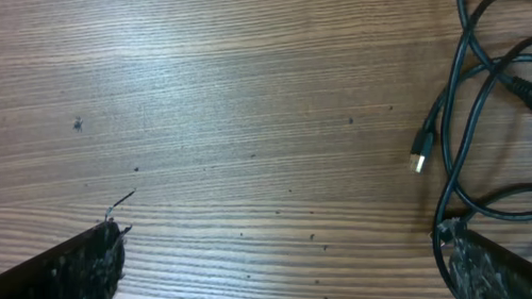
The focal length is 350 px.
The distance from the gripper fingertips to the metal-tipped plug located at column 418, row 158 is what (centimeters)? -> 19.0
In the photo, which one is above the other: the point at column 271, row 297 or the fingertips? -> the fingertips
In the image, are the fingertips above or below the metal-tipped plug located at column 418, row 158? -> below
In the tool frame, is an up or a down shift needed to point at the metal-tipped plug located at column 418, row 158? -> down
